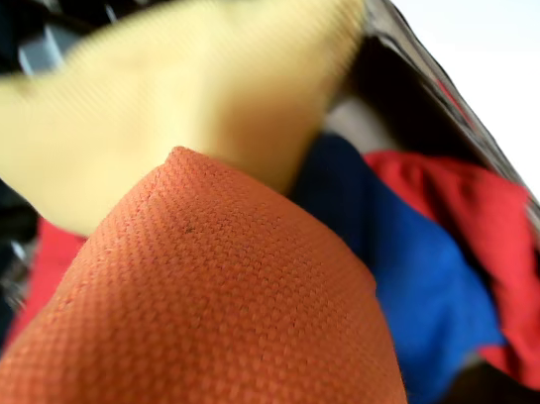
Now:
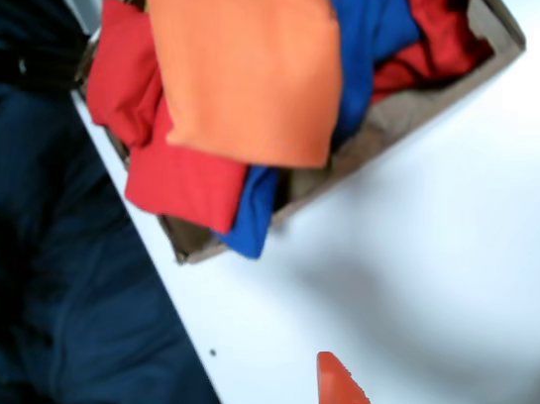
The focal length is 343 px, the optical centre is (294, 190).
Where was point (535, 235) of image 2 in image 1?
out of view
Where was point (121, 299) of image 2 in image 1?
out of view
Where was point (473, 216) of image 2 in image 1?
out of view
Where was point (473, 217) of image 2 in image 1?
out of view
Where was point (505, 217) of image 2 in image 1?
out of view
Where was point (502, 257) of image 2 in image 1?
out of view
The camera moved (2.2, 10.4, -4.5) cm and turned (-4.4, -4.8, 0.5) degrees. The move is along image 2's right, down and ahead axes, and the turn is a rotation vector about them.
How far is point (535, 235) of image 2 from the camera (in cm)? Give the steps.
Match in image 1: out of view, so can't triangulate
Depth by eye ≈ 19.2 cm
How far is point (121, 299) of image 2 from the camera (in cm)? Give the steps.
Match in image 1: out of view, so can't triangulate
Depth by eye ≈ 38.3 cm
